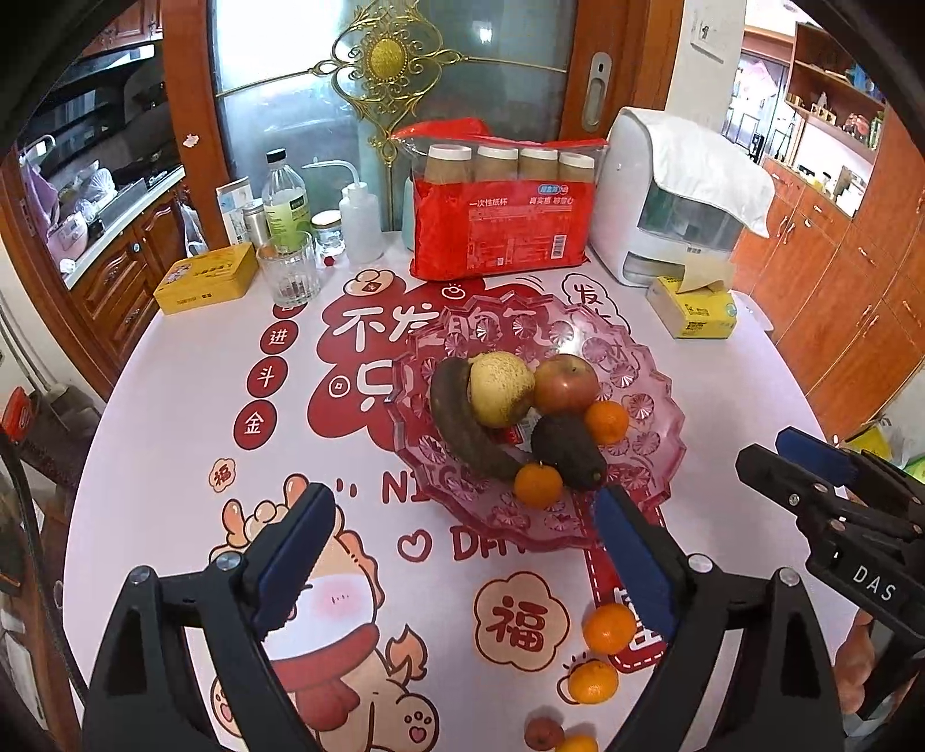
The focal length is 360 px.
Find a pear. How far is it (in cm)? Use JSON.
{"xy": [500, 388], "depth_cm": 30.5}
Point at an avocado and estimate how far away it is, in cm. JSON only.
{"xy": [567, 454], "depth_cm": 28.6}
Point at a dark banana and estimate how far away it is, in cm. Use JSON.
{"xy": [457, 417], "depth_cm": 29.8}
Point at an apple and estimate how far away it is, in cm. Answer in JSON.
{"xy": [565, 382], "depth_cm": 32.4}
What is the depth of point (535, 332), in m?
0.39
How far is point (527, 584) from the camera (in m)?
0.27
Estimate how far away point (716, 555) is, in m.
0.27
